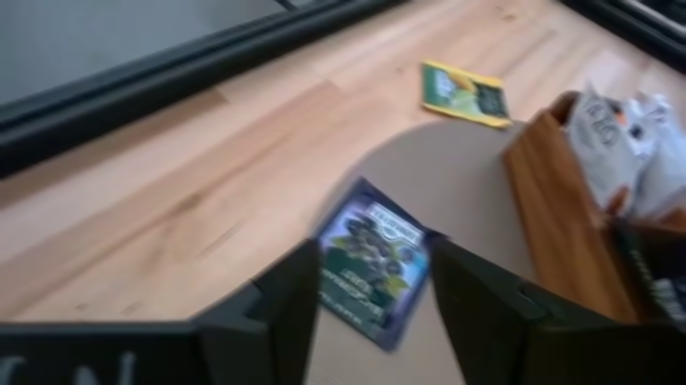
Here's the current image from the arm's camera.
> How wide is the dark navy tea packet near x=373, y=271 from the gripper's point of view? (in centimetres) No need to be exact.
about 7 cm
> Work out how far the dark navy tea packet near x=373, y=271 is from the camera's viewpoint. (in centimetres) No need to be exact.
about 18 cm
